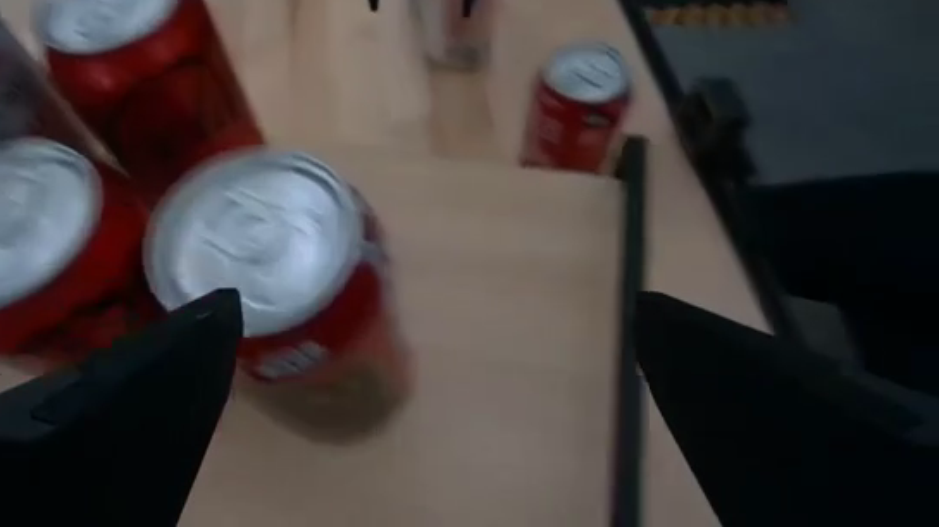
**Question:** Would a leftward swipe starting at the Coke can at column 453, row 33, as seen by the camera, head toward the red can at column 143, row 78?
**Answer:** Yes.

**Question:** After mirroring the image top-to-bottom, on which side of the gripper, right or left, would the red can at column 143, row 78 sit?
**Answer:** Left.

**Question:** Moving at the same steady speed straight from the camera, which could the gripper reach first, the red can at column 143, row 78 or the Coke can at column 453, row 33?
**Answer:** The red can.

